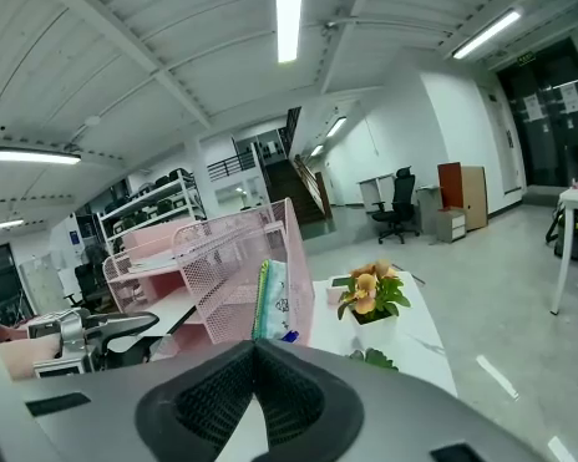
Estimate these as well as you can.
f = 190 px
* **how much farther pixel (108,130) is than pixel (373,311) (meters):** 1.53
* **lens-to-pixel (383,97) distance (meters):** 3.03
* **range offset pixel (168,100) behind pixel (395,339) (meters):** 1.70
